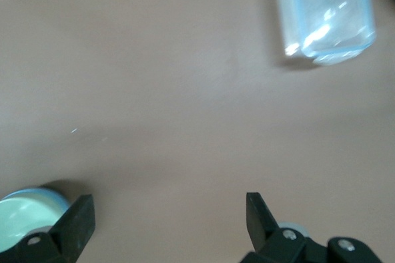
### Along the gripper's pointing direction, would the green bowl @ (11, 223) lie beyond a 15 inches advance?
no

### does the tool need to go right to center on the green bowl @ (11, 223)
no

